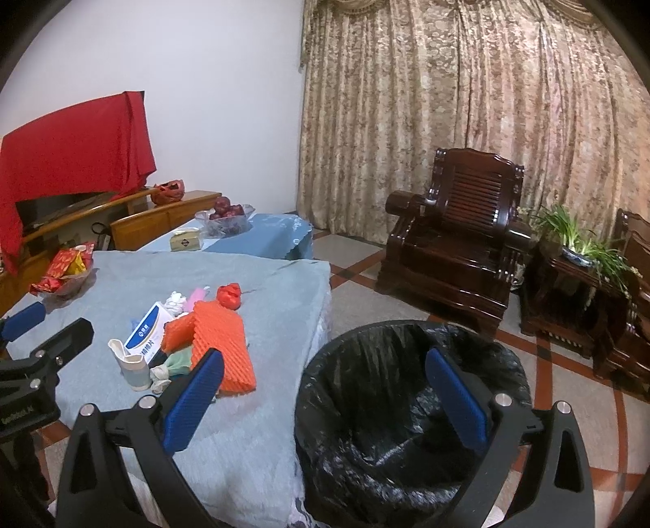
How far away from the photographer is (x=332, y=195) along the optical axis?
2.48 m

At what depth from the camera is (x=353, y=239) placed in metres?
2.48

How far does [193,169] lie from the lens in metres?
1.69

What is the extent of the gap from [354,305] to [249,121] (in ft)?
6.28

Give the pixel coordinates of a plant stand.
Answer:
[559,269]

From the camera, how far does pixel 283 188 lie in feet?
8.51

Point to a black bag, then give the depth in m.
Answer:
[406,414], 0.400 m

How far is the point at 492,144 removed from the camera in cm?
136.1

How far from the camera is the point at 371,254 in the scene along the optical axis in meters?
2.13

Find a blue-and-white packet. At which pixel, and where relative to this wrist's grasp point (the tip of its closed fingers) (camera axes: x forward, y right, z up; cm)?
[144,331], offset (18.8, -29.1, -5.2)

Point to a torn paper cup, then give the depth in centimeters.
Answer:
(132,366), 25.9 centimeters

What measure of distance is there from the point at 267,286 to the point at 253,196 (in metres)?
1.99

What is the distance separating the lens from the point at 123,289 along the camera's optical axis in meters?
0.54

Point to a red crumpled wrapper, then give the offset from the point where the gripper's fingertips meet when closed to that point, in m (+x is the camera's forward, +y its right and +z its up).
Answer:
(229, 295), offset (0.356, -0.198, -0.001)

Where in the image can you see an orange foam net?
(222, 345)

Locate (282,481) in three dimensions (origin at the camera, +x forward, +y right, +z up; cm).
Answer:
(20.0, -4.6, -22.2)

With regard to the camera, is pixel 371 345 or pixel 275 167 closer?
pixel 371 345

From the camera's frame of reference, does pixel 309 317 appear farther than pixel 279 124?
No

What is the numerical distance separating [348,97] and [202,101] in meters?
1.37

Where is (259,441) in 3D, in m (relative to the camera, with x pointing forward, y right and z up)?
(0.243, -0.078, -0.197)

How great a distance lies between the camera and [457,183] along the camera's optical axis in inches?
61.06

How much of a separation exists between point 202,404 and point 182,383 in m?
0.01

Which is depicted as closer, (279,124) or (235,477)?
(235,477)
